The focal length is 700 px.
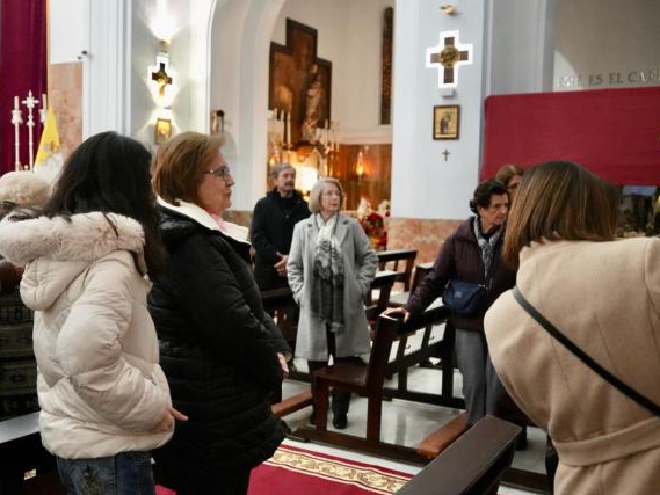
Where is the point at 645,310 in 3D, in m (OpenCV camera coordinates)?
(0.70, 0.14, 1.60)

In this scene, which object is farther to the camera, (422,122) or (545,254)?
(422,122)

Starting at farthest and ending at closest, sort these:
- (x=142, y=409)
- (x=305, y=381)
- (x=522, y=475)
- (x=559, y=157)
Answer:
(x=559, y=157), (x=305, y=381), (x=522, y=475), (x=142, y=409)

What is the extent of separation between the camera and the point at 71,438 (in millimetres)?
1600

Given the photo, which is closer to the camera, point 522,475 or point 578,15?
point 522,475

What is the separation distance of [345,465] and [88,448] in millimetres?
2493

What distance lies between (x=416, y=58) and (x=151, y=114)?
3922mm

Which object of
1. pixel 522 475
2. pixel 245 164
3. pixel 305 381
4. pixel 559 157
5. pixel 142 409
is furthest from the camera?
pixel 245 164

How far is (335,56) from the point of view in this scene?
17079mm

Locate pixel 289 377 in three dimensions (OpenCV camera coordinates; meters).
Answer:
(-0.33, 1.06, 5.68)

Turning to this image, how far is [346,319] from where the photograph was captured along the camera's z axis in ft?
15.0

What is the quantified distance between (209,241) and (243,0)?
389 inches

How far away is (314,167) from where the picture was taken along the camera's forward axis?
16.0 m

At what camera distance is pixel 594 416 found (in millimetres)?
1695

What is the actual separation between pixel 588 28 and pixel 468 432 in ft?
39.0

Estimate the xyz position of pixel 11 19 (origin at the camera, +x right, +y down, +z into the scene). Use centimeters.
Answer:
(-538, -386, 1149)

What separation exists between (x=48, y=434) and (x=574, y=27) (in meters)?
12.6

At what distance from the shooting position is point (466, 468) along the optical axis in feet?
5.53

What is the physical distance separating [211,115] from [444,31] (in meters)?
3.81

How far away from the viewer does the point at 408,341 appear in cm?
717

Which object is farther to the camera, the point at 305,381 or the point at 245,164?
the point at 245,164

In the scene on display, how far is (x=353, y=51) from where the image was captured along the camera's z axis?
17188mm

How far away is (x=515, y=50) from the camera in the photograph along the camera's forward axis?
8.81m
